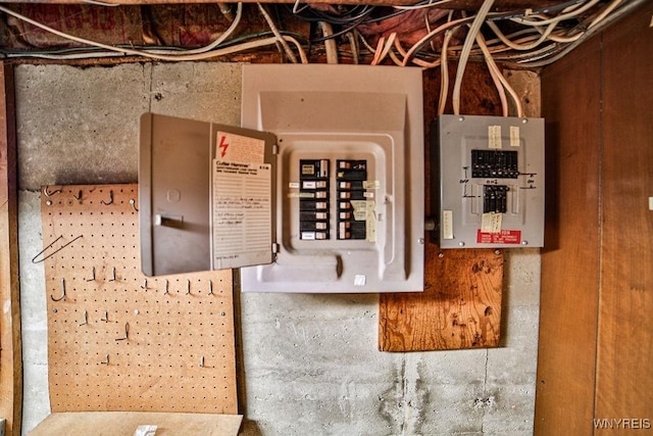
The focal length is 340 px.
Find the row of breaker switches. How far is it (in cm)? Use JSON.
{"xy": [321, 198], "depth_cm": 78.8}
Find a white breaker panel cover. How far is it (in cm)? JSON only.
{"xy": [294, 183], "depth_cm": 78.7}
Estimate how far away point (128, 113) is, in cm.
93.2
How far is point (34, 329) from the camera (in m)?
0.946
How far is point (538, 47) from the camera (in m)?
0.924
